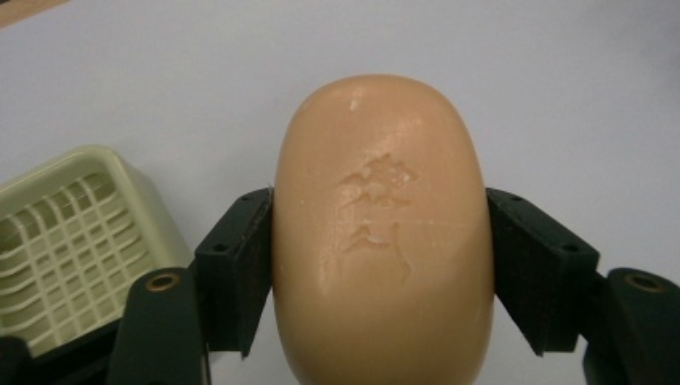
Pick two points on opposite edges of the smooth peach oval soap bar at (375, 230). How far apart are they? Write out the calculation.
Actual size ≈ 5.0 cm
Endpoints: (273, 230), (489, 230)
Apparent size = 489 − 273 = 216 px
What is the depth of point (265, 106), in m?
0.226
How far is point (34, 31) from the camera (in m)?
0.263
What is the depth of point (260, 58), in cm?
24.5
